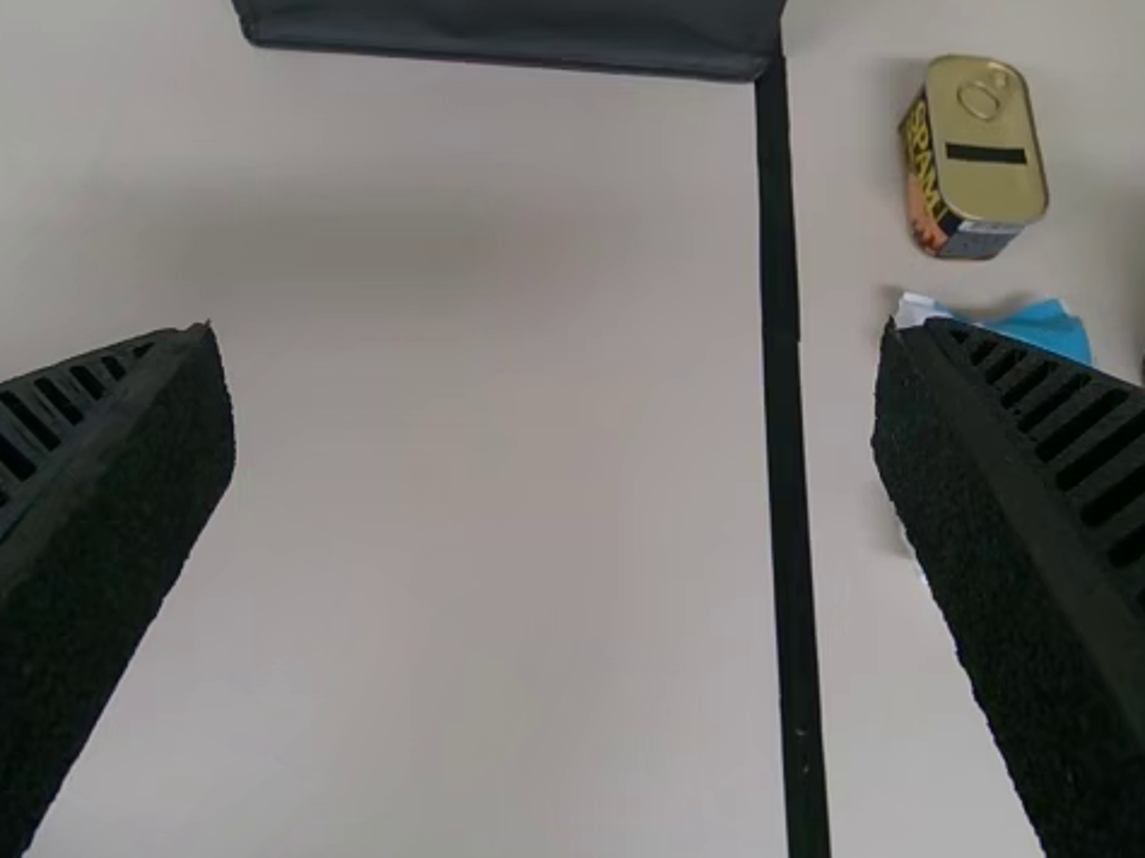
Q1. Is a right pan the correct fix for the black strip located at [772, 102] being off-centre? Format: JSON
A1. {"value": "yes"}

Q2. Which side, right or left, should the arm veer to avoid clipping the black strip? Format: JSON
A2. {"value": "left"}

